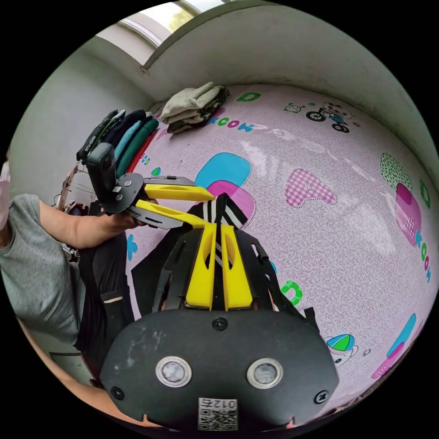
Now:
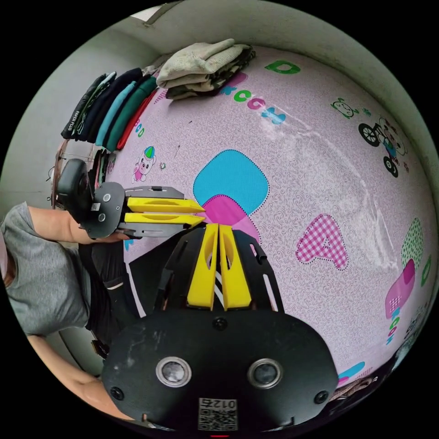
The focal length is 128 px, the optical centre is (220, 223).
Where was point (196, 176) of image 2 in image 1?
[196, 175]
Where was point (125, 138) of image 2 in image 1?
[133, 167]
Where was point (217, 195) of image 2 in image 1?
[215, 181]
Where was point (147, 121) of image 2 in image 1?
[151, 153]
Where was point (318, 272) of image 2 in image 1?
[314, 211]
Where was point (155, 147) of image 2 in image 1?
[161, 166]
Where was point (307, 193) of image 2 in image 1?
[279, 160]
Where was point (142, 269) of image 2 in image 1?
[145, 269]
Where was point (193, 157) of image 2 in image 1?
[193, 164]
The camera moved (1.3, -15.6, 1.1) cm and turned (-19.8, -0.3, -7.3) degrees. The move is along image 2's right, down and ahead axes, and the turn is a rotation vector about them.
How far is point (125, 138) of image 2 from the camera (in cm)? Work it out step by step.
In image 1: (133, 167)
Lens distortion: too large to triangulate
Estimated depth: about 44.4 cm
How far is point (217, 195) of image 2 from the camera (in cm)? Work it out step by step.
In image 1: (215, 181)
Lens distortion: small
With the camera's turn undone = (215, 181) rotated by (19.8, 0.3, 7.3) degrees = (224, 123)
Shift in y = 123 - 195 = -72 px
Pixels from centre = 123 - 223 = -100 px
Depth = (focal length * move down - pixels from centre * move ahead) / shift = (128 * (-15.6) - (-100) * 1.1) / (-72) = (-1996.8 - (-110)) / (-72) = -1886.8 / (-72) = 26.2 cm
